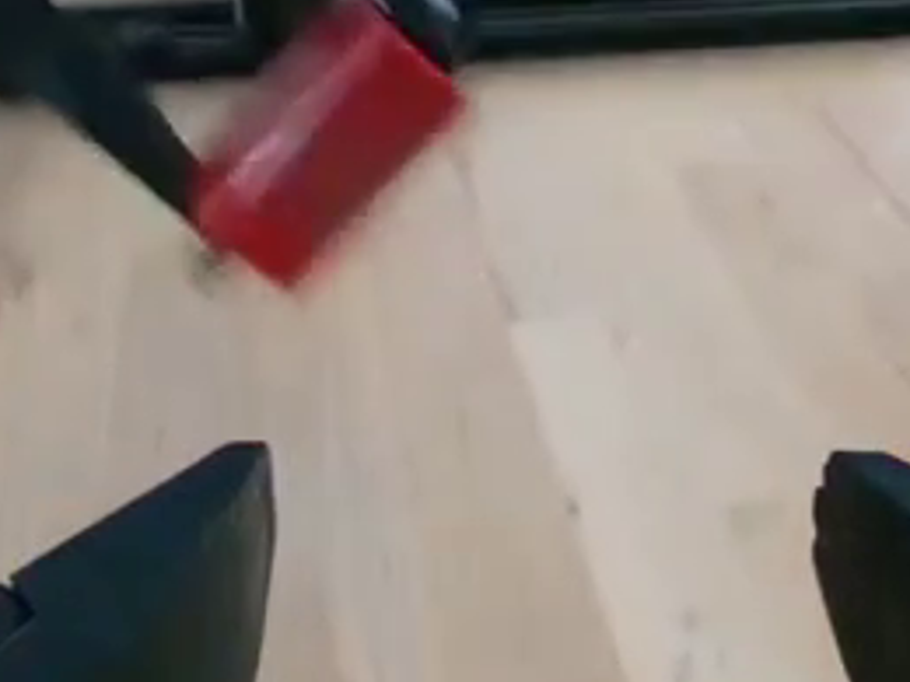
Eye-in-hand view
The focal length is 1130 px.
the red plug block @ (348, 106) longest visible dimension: 56 millimetres
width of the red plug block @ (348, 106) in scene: 34 millimetres
